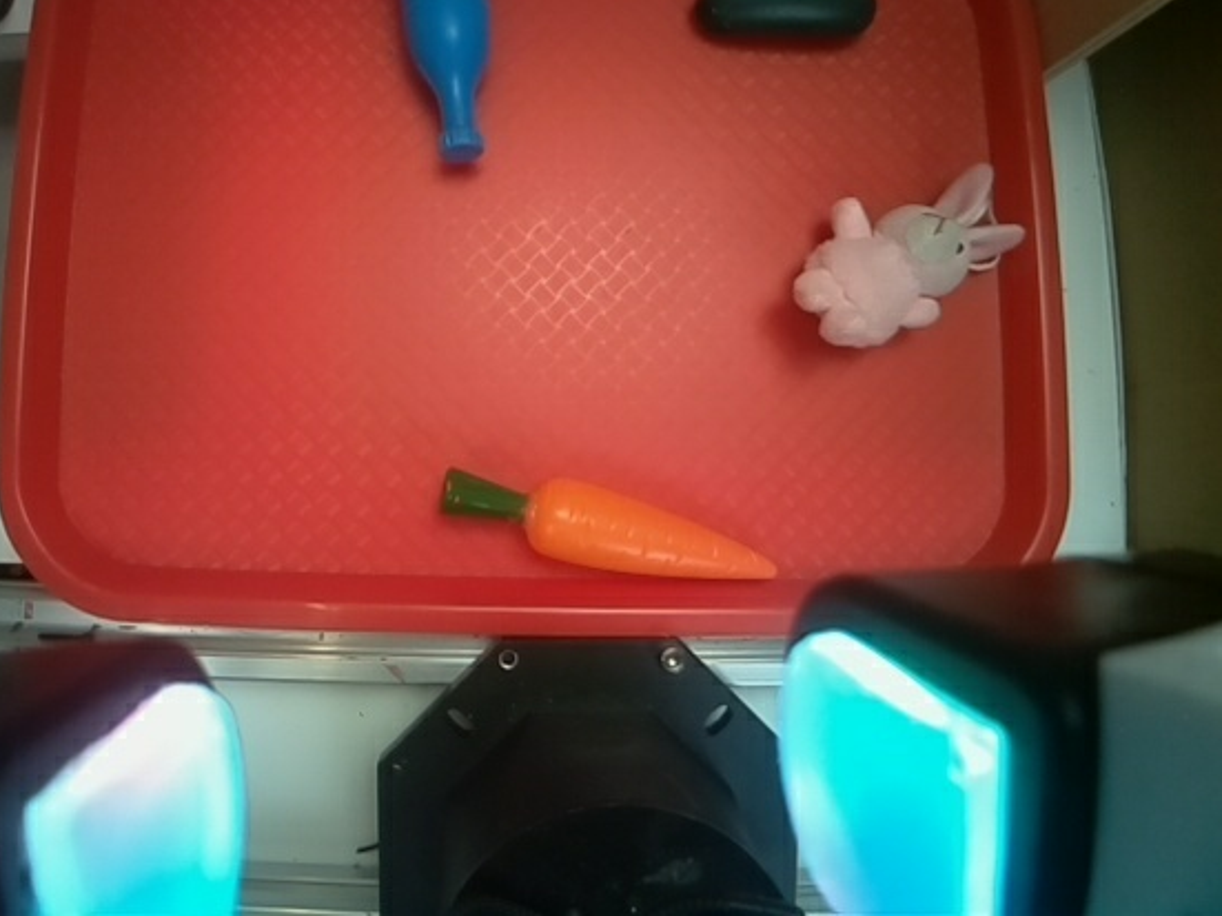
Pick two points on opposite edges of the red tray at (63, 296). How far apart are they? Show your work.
True span: about 41.0 cm
Opposite edges: (9, 247), (1055, 254)
Span in pixels = sqrt((1055 - 9)^2 + (254 - 247)^2) = 1046 px
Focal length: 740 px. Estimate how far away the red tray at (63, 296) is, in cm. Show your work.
Depth = focal length * true span / span in pixels = 740 * 41.0 / 1046 = 29.0 cm
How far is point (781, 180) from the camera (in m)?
0.296
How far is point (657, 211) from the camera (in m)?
0.293
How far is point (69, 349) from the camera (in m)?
0.283
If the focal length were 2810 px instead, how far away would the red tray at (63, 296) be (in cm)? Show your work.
Depth = focal length * true span / span in pixels = 2810 * 41.0 / 1046 = 110.1 cm
